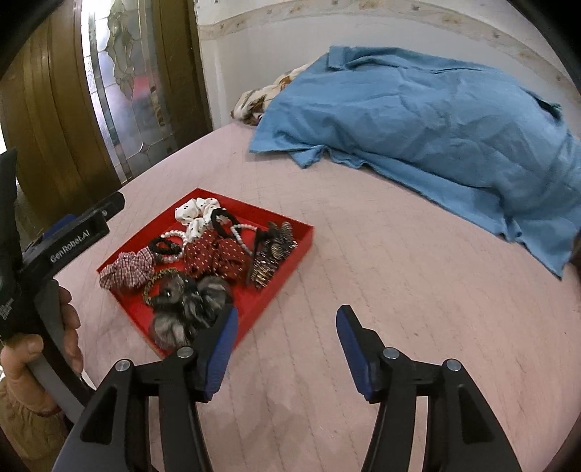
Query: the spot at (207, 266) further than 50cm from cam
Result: no
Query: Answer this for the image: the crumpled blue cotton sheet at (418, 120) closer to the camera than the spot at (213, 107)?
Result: yes
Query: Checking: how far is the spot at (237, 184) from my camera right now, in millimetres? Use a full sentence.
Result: The distance between the lens and the spot at (237, 184) is 445mm.
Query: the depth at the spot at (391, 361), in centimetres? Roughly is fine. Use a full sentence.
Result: The spot at (391, 361) appears at a camera distance of 7cm.
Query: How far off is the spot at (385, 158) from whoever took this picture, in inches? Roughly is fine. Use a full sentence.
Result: From the lens, the spot at (385, 158) is about 18in away.
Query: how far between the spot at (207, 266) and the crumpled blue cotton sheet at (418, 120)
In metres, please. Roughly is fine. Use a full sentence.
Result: As the crow flies, the spot at (207, 266) to the crumpled blue cotton sheet at (418, 120) is 0.50m.
